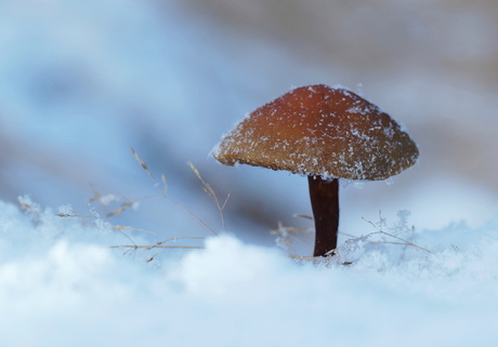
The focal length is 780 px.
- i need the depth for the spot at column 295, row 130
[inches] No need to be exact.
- 4 inches
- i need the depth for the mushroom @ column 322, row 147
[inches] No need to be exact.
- 4 inches
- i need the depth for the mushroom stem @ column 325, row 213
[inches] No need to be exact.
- 5 inches
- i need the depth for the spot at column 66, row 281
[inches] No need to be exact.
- 4 inches
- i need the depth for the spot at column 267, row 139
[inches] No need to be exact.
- 4 inches
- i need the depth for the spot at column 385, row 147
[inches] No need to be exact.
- 4 inches
